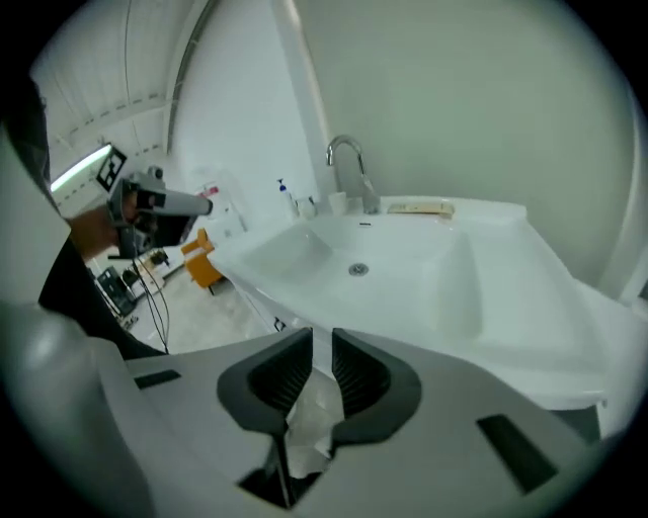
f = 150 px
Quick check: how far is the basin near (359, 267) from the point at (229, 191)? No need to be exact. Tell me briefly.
Estimated: 1.39 m.
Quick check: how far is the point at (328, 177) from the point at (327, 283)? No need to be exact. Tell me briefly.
Estimated: 0.55 m.
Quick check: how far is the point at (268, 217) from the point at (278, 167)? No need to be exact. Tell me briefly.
Estimated: 0.39 m.
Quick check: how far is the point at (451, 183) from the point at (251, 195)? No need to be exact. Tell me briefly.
Estimated: 1.21 m.
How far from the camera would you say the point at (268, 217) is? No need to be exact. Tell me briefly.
About 1.05 m.
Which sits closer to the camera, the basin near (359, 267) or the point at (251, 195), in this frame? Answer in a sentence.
That would be the basin near (359, 267).
